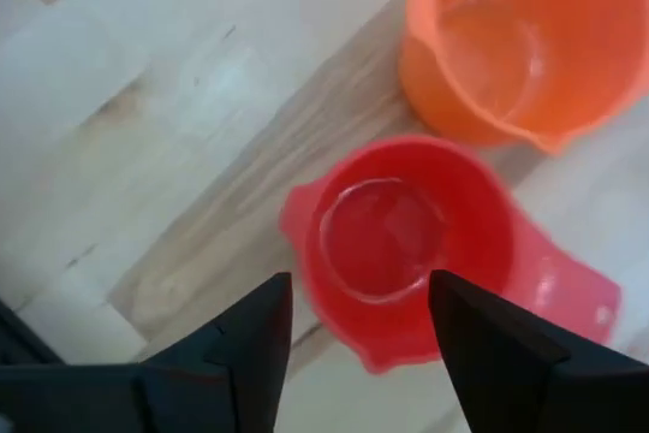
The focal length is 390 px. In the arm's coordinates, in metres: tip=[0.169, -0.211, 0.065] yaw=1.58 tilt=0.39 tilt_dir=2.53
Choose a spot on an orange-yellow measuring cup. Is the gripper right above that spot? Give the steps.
Orange-yellow measuring cup: pixel (525, 67)
Where the gripper would land: (315, 258)
Offset right in the image ~ 0.105 m
Offset up in the image ~ 0.090 m
Image right, in the arm's axes = (cos(yaw), sin(yaw)) = (cos(1.58), sin(1.58)) = (-0.009, 1.000)
Image up, in the arm's axes = (-sin(yaw), cos(yaw)) = (-1.000, -0.009)
Move = offset right * image right + offset up * image up = 0.105 * (-0.009, 1.000) + 0.090 * (-1.000, -0.009) = (-0.091, 0.104) m
Target = tip + move = (0.169, -0.211) + (-0.091, 0.104) = (0.078, -0.107) m
Length of the move = sqrt((-0.091)**2 + 0.104**2) = 0.138 m
Lined up (within 0.02 m)? 0.138 >= 0.02, so no
